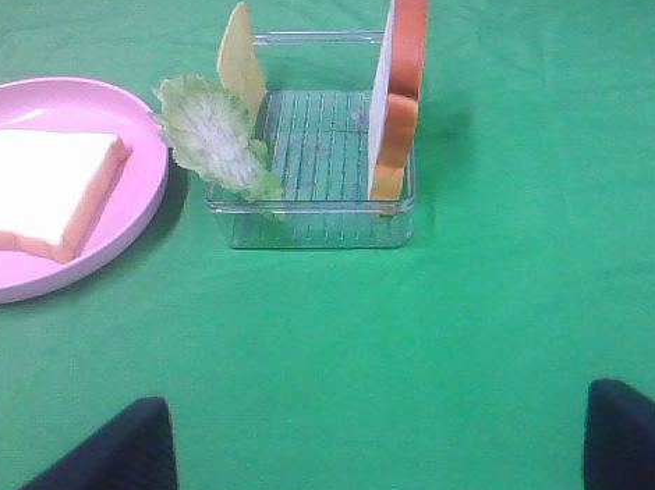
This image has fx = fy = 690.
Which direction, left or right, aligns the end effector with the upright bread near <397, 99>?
right
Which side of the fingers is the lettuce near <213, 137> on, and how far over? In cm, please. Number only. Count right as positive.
-9.3
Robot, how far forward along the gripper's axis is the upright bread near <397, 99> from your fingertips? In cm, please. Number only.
31.0
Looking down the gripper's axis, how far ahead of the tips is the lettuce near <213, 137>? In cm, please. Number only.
34.6
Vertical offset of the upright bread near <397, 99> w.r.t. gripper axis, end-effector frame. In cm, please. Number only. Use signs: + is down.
-1.3
